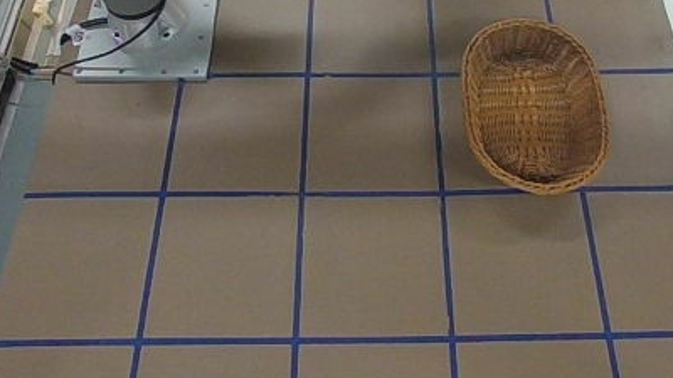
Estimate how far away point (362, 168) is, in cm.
108.5
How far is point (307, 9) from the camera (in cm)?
126.0
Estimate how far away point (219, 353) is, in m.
0.936
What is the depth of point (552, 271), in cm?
99.5
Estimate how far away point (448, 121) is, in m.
1.127
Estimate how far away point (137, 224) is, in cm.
103.6
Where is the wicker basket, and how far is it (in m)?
(535, 96), 1.133 m
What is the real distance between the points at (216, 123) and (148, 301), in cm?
32.4
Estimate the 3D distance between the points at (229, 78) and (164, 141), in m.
0.171
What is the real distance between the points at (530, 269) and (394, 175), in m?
0.270
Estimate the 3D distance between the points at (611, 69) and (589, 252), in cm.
36.9
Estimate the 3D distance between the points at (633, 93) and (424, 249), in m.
0.496
